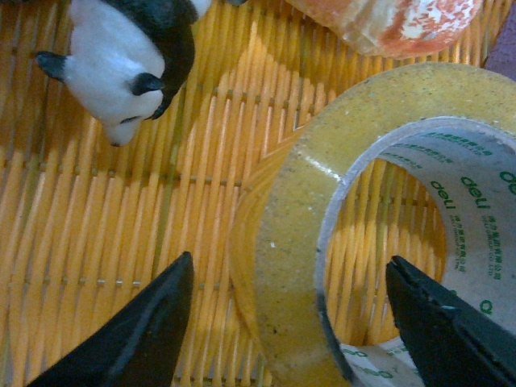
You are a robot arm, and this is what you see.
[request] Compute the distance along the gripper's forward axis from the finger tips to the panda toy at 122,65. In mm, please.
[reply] 9 millimetres
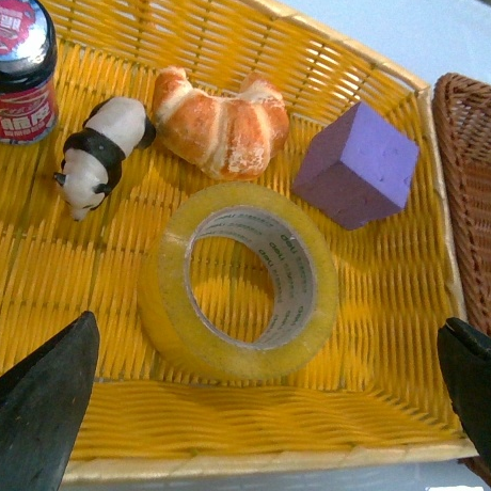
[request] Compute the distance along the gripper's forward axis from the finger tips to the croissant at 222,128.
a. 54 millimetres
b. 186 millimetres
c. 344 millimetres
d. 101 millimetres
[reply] b.
